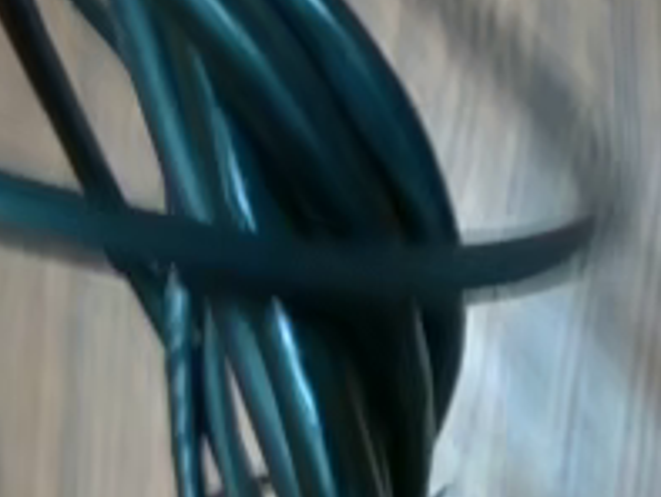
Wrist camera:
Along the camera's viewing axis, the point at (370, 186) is 8.4 centimeters out.
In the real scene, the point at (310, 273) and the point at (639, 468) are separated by 25.9 centimeters, point to point.
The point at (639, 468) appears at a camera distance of 31.5 centimeters.
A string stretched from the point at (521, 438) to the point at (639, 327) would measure 4.8 centimeters.
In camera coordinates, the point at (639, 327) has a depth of 32.3 centimeters.
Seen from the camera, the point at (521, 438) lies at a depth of 32.8 centimeters.
